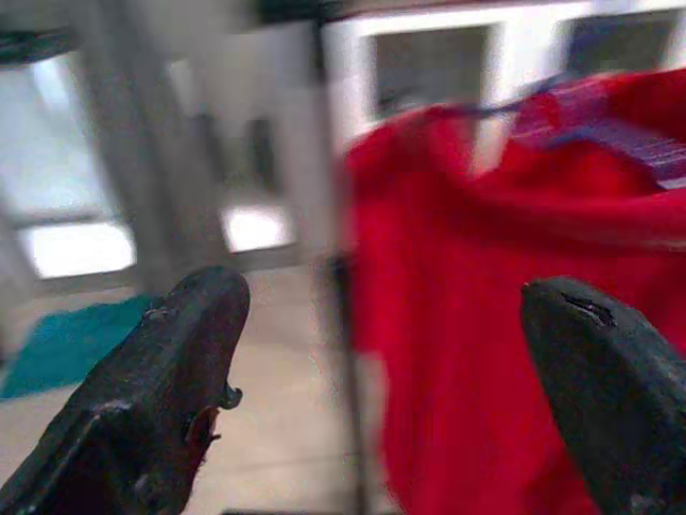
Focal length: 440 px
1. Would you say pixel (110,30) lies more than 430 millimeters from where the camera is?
Yes.
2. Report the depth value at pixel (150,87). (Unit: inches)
~38 inches.
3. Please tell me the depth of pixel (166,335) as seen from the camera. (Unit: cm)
~7 centimeters.
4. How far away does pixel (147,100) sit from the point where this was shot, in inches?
~38 inches.
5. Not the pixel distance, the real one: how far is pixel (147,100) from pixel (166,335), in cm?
~105 centimeters.
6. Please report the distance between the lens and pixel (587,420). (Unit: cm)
~8 centimeters.
